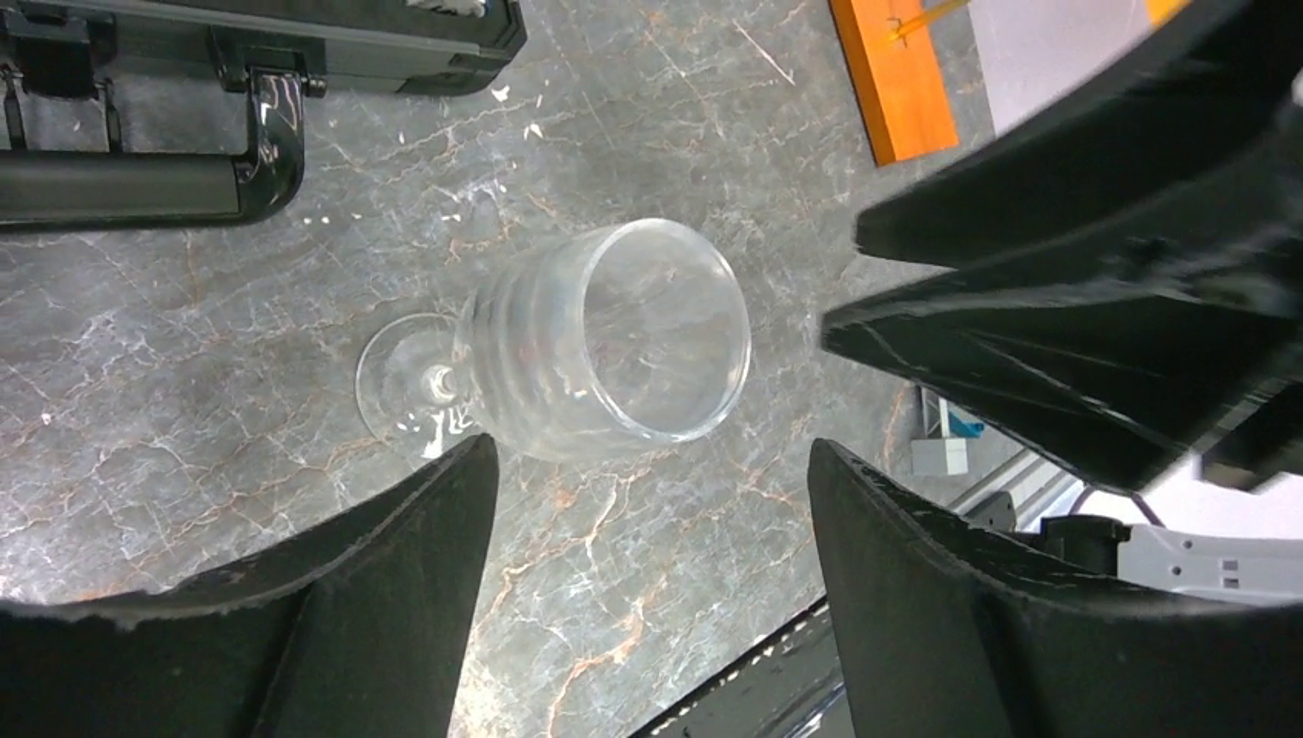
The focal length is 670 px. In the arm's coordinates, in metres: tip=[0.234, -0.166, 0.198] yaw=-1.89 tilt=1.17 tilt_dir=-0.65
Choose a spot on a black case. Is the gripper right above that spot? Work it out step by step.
Black case: at (283, 49)
Going straight down, the gripper lands at: (400, 472)
Offset right in the image ≈ -0.067 m
Offset up in the image ≈ 0.152 m
Image right, in the arm's axes = (cos(yaw), sin(yaw)) = (cos(-1.89), sin(-1.89)) = (-0.314, -0.949)
Image up, in the arm's axes = (-sin(yaw), cos(yaw)) = (0.949, -0.314)
Move = offset right * image right + offset up * image up = -0.067 * (-0.314, -0.949) + 0.152 * (0.949, -0.314) = (0.165, 0.016) m
Target = tip + move = (0.234, -0.166) + (0.165, 0.016) = (0.399, -0.150) m
Distance to move = sqrt(0.165^2 + 0.016^2) = 0.166 m
Lined up (within 0.02 m)? 0.166 >= 0.02, so no
